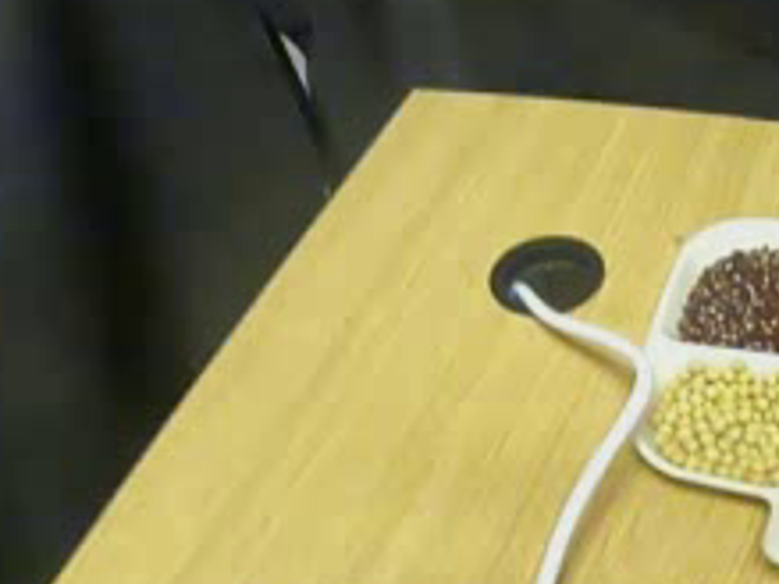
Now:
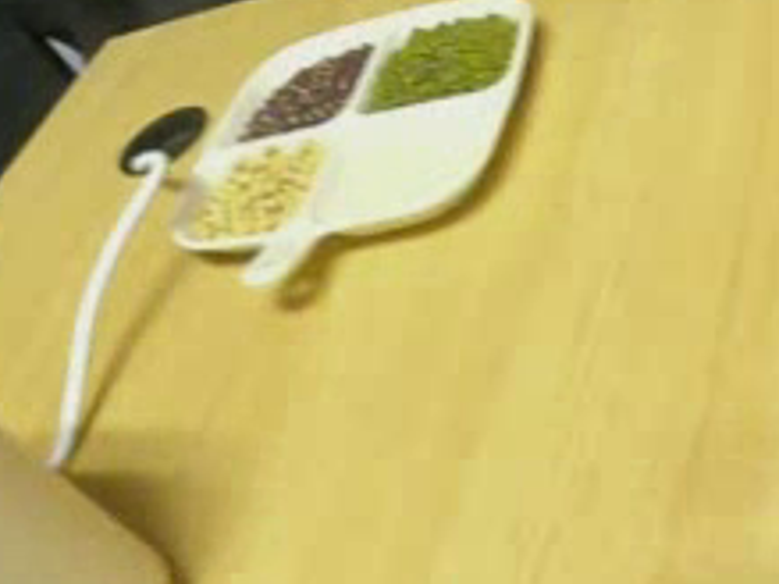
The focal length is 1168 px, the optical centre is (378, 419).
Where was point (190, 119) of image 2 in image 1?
[571, 255]
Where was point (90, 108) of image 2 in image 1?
[417, 183]
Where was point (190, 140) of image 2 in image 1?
[589, 294]
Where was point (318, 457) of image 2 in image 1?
out of view
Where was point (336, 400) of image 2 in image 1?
out of view
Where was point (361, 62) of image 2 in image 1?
out of view
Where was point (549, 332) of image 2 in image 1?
out of view
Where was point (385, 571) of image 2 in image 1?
out of view
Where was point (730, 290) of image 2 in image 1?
out of view
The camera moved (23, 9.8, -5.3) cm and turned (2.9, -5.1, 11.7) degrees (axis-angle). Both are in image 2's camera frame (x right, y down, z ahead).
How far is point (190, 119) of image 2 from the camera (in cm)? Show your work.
In image 1: (571, 255)
Lens distortion: too large to triangulate
Depth by eye ≈ 60.0 cm
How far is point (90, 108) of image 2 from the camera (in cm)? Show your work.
In image 1: (417, 183)
Lens distortion: too large to triangulate
Depth by eye ≈ 69.3 cm
